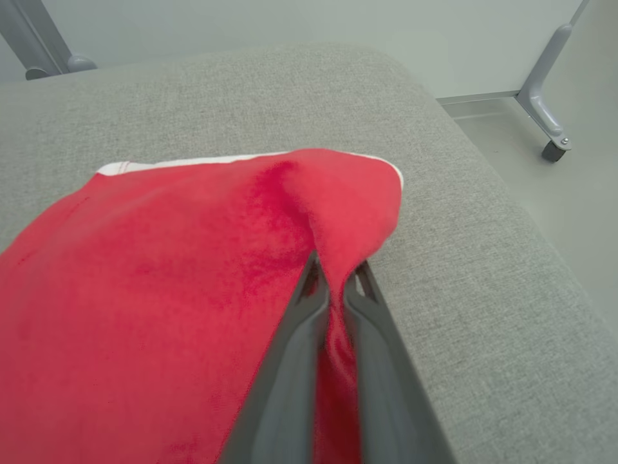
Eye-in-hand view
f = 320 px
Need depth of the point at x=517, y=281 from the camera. 6.5 in
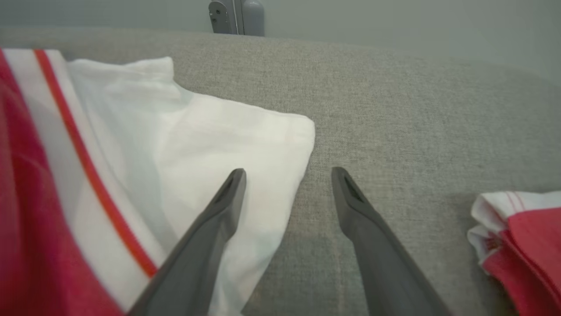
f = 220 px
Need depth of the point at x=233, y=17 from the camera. 16.9 in
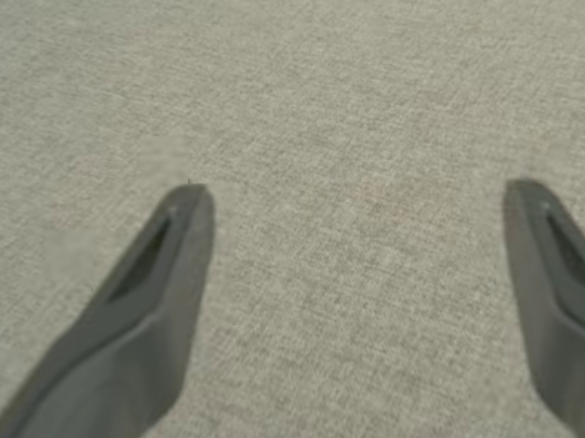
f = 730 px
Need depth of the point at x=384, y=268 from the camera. 7.3 in
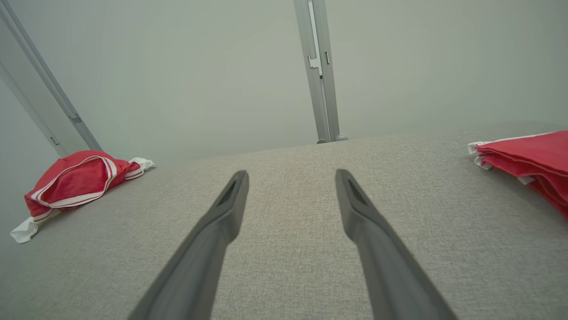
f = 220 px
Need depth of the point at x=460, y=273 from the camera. 6.9 in
